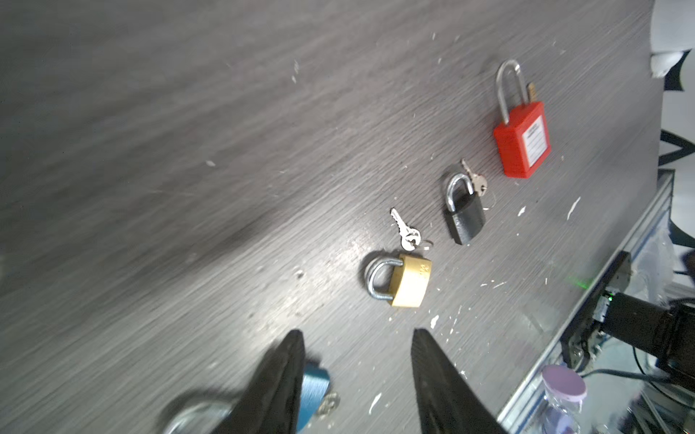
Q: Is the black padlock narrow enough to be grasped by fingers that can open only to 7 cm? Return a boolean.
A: True
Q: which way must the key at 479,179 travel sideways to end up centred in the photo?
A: left
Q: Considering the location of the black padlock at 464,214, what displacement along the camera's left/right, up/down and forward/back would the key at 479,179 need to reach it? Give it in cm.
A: left: 2.0; down: 2.6; back: 1.8
